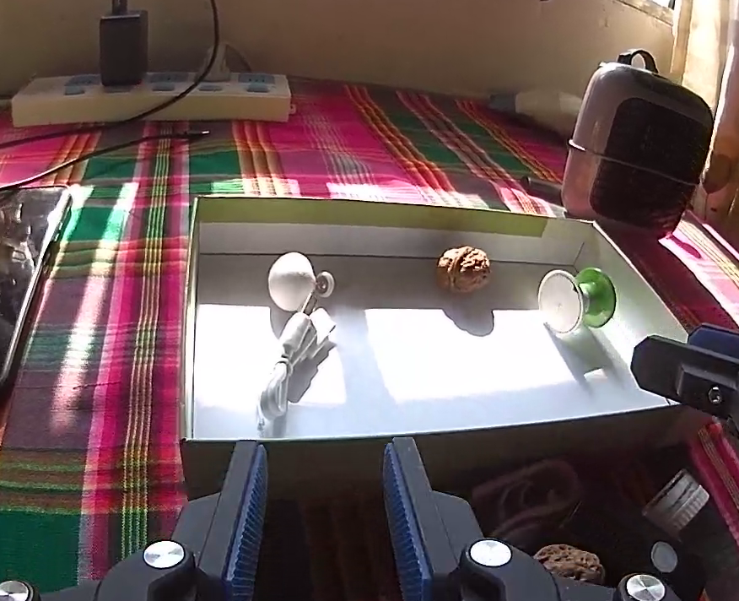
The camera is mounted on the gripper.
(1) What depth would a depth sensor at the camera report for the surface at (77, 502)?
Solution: About 149mm.
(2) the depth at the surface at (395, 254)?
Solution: That's 291mm.
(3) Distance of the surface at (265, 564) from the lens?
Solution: It's roughly 150mm from the lens.
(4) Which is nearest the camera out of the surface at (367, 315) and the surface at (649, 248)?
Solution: The surface at (367, 315) is the nearer one.
